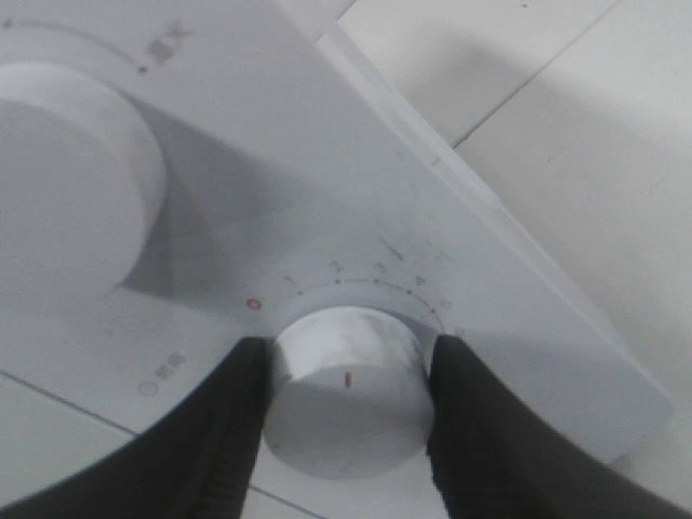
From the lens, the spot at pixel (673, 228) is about 21.6 centimetres away.
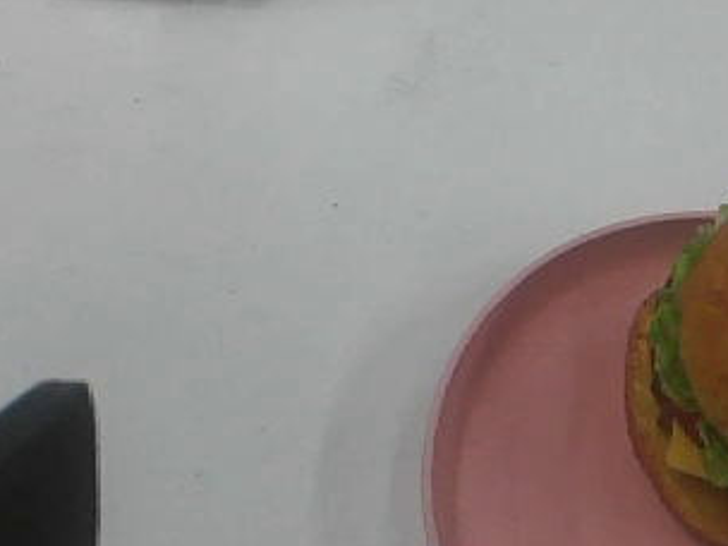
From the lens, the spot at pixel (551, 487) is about 38.1 centimetres away.
